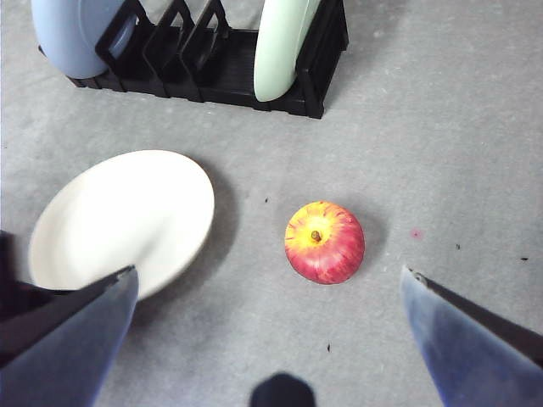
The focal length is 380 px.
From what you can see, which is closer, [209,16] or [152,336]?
[152,336]

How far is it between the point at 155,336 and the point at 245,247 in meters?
0.127

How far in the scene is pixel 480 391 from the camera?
94 mm

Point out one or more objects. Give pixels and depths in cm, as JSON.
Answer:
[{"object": "apple", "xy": [324, 242], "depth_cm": 32.5}, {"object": "rack", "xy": [221, 76], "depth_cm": 51.2}, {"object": "plate", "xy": [128, 216], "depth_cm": 46.2}]

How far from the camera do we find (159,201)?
455 millimetres

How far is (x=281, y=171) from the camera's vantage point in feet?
1.423

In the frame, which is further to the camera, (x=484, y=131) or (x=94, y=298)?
(x=484, y=131)

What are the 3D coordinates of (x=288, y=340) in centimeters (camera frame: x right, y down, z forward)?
(1.0, 12.8, 35.5)

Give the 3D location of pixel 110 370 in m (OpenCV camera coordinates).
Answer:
(-0.169, 0.169, 0.387)

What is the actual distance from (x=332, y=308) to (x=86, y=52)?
0.431m

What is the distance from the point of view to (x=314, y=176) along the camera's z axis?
0.420 meters

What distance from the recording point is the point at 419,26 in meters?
0.467

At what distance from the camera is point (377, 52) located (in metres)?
0.467

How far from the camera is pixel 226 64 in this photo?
520 mm

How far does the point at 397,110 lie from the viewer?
1.398ft

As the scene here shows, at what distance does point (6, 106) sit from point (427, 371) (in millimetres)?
707

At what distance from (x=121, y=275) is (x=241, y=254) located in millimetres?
291

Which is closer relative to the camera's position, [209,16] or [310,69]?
[310,69]
